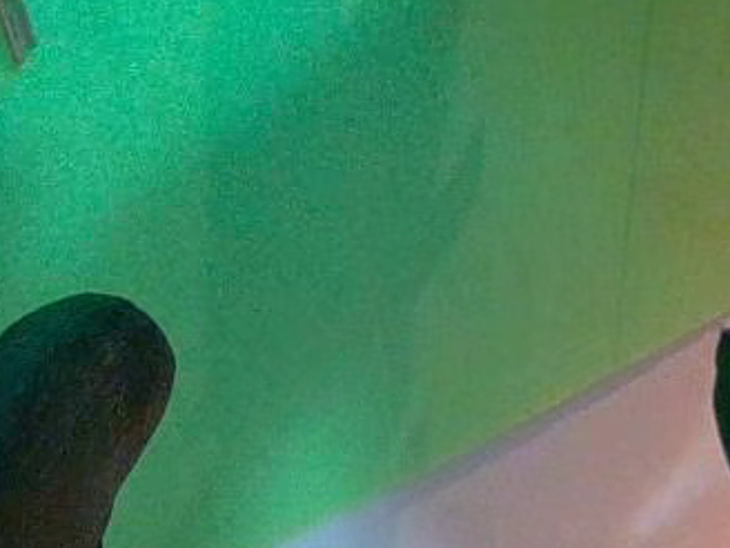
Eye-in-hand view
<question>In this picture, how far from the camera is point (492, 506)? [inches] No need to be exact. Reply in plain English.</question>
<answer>By my estimate, point (492, 506) is 17 in from the camera.</answer>
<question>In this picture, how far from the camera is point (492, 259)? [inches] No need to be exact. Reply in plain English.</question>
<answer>By my estimate, point (492, 259) is 14 in from the camera.</answer>
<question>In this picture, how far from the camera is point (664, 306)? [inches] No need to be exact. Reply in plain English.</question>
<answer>By my estimate, point (664, 306) is 16 in from the camera.</answer>
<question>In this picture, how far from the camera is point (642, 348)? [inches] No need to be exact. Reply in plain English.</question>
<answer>By my estimate, point (642, 348) is 17 in from the camera.</answer>
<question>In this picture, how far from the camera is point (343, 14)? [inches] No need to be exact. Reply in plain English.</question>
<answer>By my estimate, point (343, 14) is 10 in from the camera.</answer>
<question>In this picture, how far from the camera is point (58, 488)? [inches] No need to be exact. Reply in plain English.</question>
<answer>By my estimate, point (58, 488) is 3 in from the camera.</answer>
